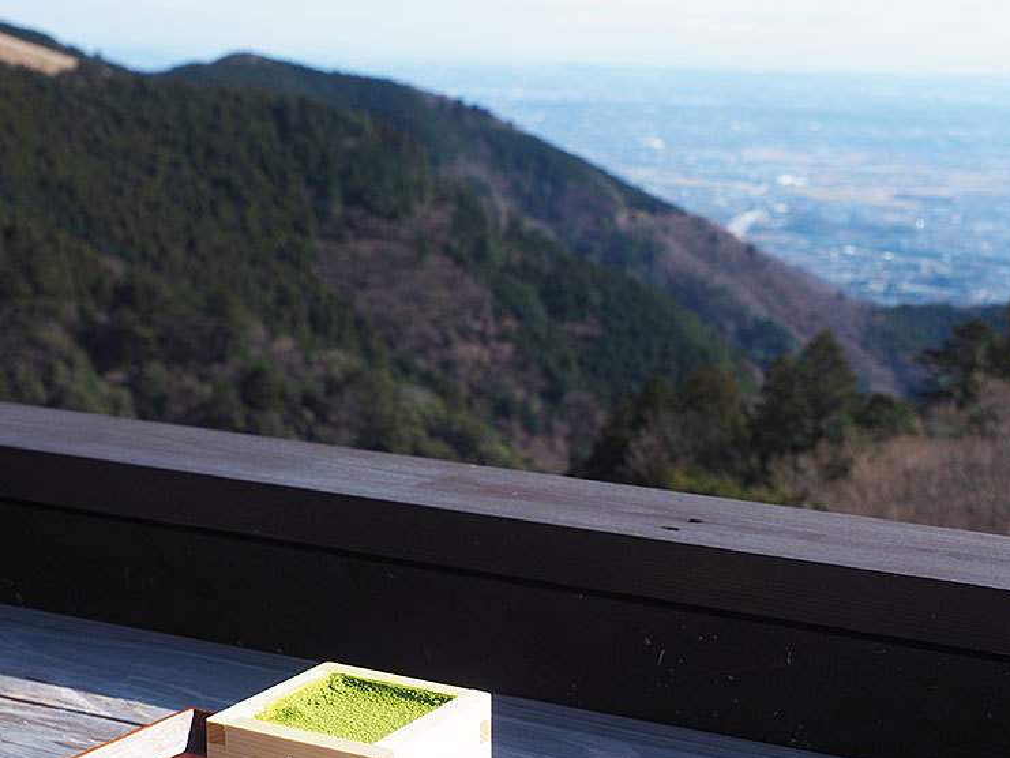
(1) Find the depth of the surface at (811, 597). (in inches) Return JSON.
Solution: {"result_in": 40.4}
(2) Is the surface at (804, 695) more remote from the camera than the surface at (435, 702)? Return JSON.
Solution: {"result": true}
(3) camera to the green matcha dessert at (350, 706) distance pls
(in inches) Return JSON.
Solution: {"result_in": 32.0}
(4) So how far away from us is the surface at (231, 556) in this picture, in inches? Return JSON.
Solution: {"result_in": 47.3}
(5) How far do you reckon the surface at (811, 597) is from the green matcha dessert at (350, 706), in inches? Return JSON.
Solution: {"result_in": 11.6}
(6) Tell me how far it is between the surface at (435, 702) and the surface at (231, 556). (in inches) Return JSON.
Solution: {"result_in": 16.6}
